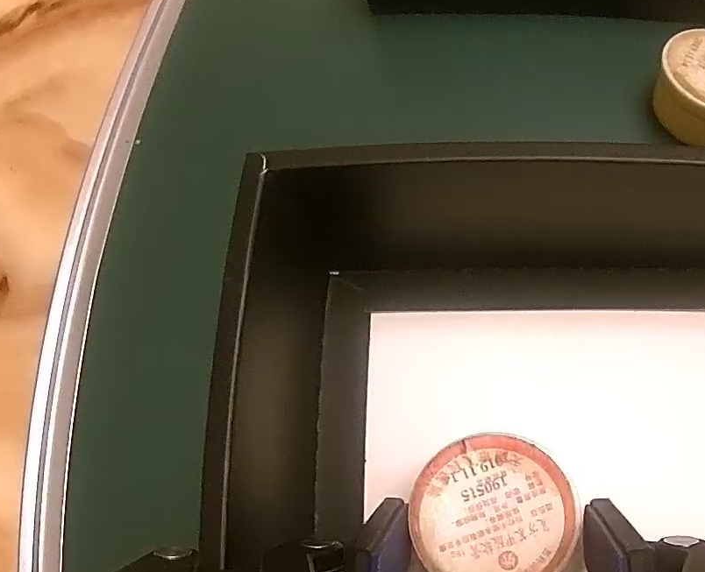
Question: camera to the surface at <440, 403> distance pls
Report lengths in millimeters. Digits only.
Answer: 178

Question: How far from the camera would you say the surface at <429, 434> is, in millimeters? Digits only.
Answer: 175

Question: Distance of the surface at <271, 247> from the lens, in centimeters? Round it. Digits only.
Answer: 15

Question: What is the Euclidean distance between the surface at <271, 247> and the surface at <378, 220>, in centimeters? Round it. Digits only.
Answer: 3

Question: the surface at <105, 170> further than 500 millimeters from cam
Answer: no

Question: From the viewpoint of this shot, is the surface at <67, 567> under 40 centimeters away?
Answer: yes

